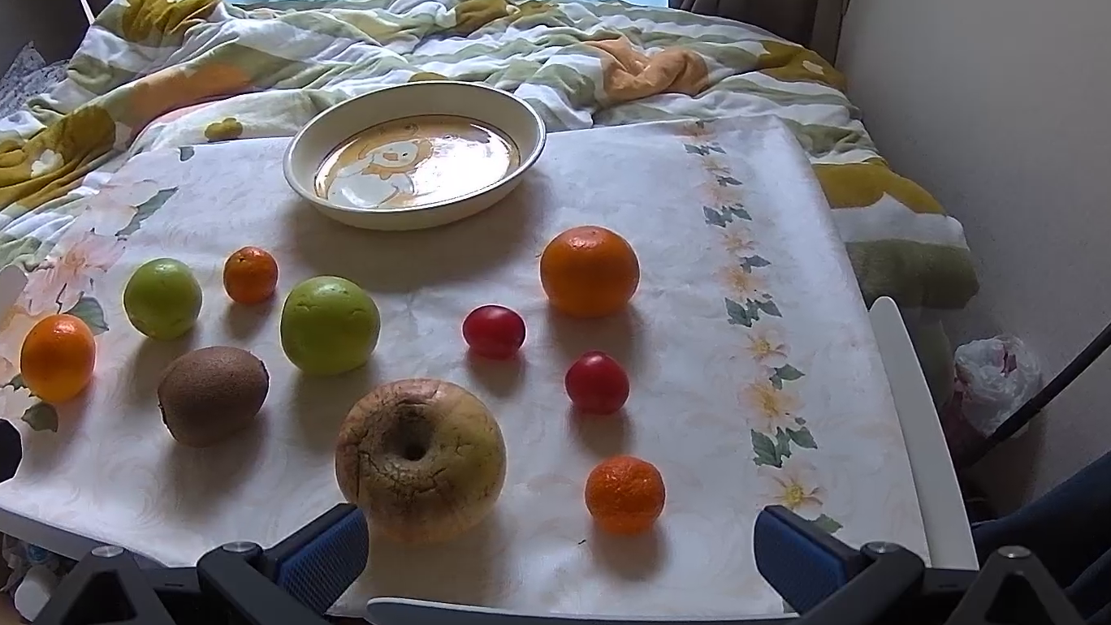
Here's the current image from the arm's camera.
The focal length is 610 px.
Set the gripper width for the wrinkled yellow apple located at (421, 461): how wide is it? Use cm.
Around 7.1 centimetres across.
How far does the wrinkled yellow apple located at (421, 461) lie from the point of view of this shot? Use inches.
9.1 inches, roughly.
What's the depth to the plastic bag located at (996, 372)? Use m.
0.680 metres, roughly.
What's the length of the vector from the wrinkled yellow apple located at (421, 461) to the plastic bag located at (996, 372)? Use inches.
Roughly 31.6 inches.
